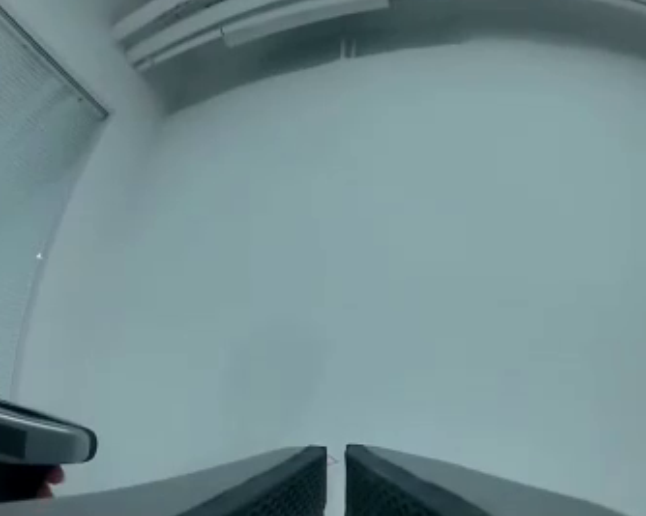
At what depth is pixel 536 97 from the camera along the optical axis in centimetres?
89.8

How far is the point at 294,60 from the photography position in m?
1.437

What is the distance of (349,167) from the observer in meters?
0.979

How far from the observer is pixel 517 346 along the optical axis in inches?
23.38

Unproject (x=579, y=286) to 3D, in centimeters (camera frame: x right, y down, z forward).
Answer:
(66.5, 5.6, 59.9)

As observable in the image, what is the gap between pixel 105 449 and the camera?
76.2cm

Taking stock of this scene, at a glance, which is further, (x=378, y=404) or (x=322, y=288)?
(x=322, y=288)

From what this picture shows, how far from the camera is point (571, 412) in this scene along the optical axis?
0.484 m

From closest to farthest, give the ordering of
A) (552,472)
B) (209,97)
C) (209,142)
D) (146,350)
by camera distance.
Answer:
(552,472) → (146,350) → (209,142) → (209,97)

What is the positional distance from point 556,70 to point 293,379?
1572 mm

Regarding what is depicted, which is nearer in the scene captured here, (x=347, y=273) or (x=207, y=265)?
(x=347, y=273)

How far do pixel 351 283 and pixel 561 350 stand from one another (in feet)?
1.889

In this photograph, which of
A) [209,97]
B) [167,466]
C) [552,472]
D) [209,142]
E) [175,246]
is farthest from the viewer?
[209,97]

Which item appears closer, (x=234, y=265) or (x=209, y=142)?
(x=234, y=265)

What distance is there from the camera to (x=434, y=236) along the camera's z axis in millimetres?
781

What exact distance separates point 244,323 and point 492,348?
0.680 m

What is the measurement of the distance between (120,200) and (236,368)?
3.549 ft

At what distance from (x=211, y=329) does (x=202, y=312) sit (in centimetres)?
7.6

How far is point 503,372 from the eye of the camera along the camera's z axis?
0.580 metres

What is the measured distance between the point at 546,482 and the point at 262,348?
808 mm

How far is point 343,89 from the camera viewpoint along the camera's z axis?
119.2 centimetres

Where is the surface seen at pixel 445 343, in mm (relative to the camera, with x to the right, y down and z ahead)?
(301, 204, 653)

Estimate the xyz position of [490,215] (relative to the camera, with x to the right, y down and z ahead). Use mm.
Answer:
(472, -132, 758)
